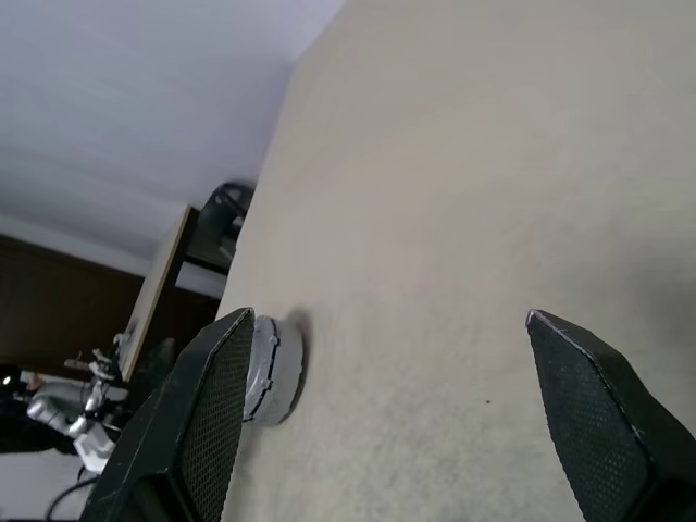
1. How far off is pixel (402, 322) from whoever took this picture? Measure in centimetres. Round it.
23 centimetres
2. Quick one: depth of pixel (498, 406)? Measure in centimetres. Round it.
16 centimetres
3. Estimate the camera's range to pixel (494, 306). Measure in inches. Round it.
7 inches
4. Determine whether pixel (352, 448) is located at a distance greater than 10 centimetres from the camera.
yes
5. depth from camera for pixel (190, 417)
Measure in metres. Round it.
0.07 metres
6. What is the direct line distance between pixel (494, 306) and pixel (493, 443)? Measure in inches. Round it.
2 inches
